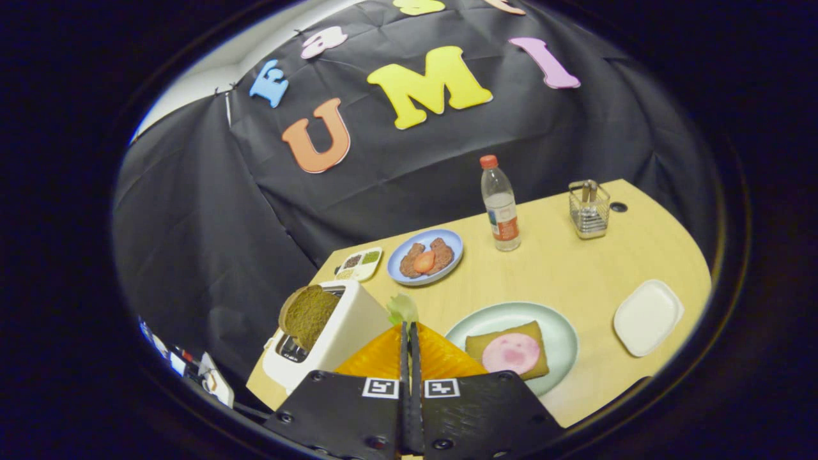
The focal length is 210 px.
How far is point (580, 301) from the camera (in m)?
0.244
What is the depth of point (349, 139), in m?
0.678
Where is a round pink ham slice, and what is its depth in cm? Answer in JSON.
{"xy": [512, 350], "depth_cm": 21.6}
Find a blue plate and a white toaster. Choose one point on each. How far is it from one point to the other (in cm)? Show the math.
Blue plate: pixel (424, 237), depth ≈ 61.3 cm
White toaster: pixel (359, 323), depth ≈ 23.9 cm
Difference across the image ≈ 15.9 cm
Depth difference = 61.3 - 23.9 = 37.4 cm
Total distance = √(difference across the image² + depth difference²) = √(15.9² + 37.4²) = 40.6 cm
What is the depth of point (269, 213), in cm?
82.6
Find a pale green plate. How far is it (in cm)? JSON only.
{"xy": [507, 315], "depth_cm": 29.1}
